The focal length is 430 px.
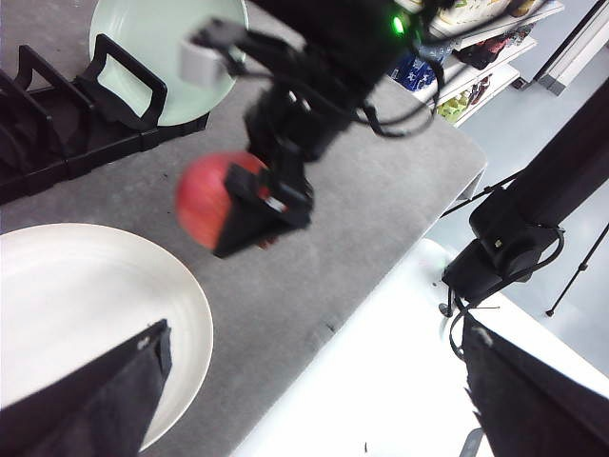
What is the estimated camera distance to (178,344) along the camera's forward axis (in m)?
0.37

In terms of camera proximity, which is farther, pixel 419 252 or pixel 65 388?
pixel 419 252

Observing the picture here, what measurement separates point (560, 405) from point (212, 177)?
0.852 ft

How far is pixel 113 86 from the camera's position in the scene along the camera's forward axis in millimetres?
515

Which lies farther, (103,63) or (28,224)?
(103,63)

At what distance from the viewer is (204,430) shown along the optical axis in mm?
337

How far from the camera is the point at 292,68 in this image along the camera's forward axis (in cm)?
29.4

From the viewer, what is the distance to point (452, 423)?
431mm

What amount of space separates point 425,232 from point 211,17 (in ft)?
1.30

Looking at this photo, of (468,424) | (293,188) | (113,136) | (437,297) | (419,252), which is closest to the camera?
(293,188)

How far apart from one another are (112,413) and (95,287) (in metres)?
0.31

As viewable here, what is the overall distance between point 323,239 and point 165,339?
0.42 metres

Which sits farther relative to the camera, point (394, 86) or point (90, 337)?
point (394, 86)

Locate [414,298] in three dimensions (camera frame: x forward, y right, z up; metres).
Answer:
(0.526, 0.119, -0.086)

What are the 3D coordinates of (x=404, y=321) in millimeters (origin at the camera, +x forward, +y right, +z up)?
(496, 101, -107)

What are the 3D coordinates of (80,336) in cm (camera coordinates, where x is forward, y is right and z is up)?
(34.1, -18.5, -8.5)

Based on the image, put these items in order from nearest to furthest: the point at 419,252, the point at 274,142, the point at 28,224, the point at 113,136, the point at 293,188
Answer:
1. the point at 293,188
2. the point at 274,142
3. the point at 28,224
4. the point at 113,136
5. the point at 419,252

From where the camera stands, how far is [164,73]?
52.6cm

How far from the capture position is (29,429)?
0.238 ft

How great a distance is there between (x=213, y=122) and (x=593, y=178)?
452mm

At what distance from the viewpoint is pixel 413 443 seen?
0.40 metres

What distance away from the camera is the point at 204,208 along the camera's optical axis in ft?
0.99

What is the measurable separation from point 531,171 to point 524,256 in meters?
0.09
